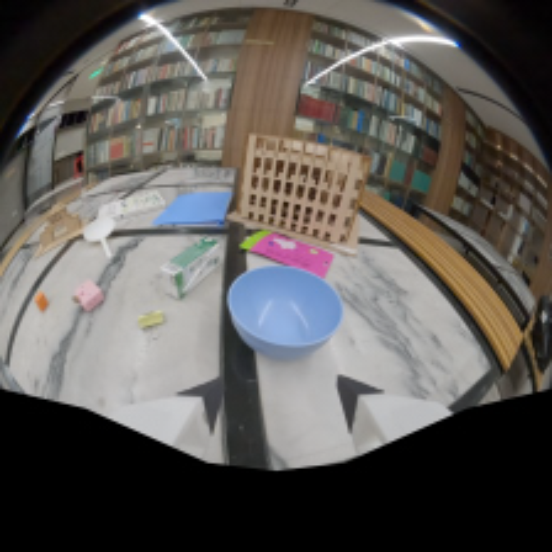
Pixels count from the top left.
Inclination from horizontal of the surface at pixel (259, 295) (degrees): 63 deg
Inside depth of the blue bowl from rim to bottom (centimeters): 7 centimetres
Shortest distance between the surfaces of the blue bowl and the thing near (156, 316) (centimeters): 11 centimetres
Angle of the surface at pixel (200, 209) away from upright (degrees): 87 deg
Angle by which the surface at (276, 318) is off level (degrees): 14 deg
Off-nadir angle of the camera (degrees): 54 deg
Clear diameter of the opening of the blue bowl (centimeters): 14 centimetres
